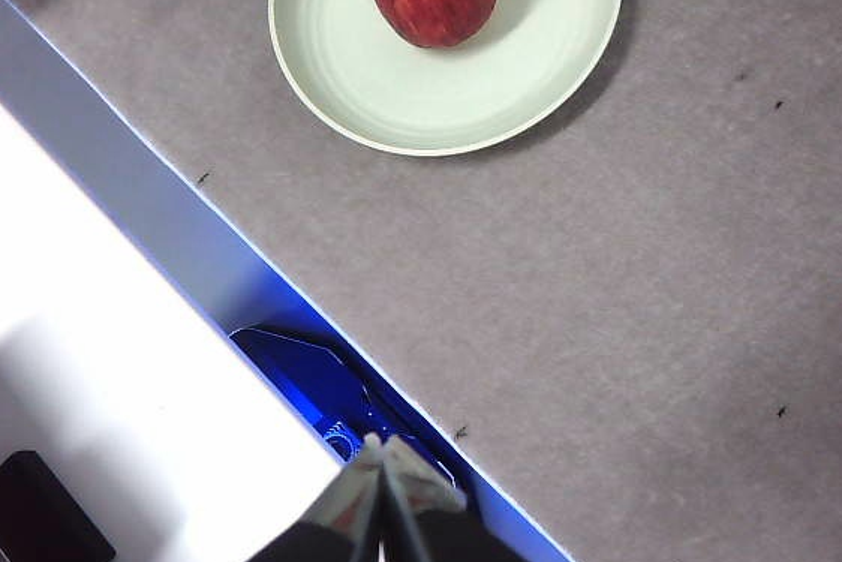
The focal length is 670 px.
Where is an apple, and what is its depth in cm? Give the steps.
Position in the image: (433, 0)
Edges: (379, 10), (492, 10)
Span in pixels = 492 - 379 = 113 px
Actual span ~ 6.1 cm
Distance = focal length * actual span / span in pixels = 670 * 6.1 / 113 = 36.2 cm
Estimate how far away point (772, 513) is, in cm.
34.2
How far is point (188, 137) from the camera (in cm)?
42.4
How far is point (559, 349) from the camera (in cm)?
37.0
